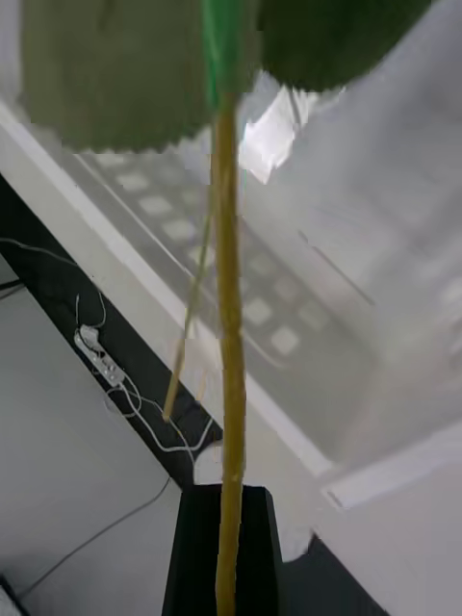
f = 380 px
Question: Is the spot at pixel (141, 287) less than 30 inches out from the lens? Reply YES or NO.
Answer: YES

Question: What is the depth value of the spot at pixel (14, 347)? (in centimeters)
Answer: Roughly 175.0 centimeters

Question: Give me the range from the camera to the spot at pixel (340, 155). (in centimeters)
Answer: Roughly 24.0 centimeters

